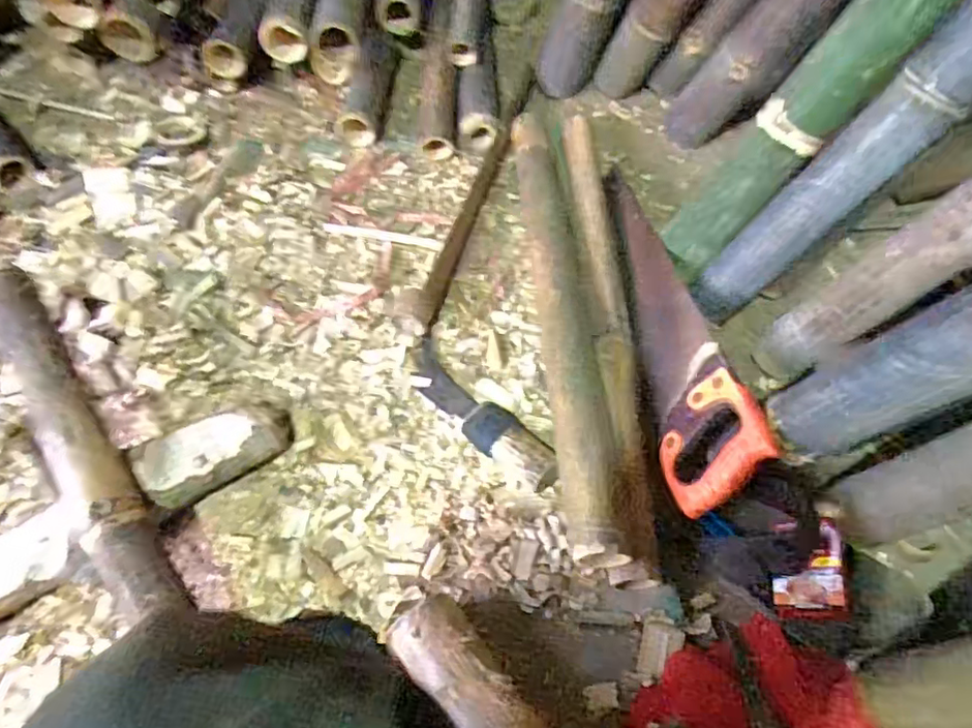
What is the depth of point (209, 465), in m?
0.62
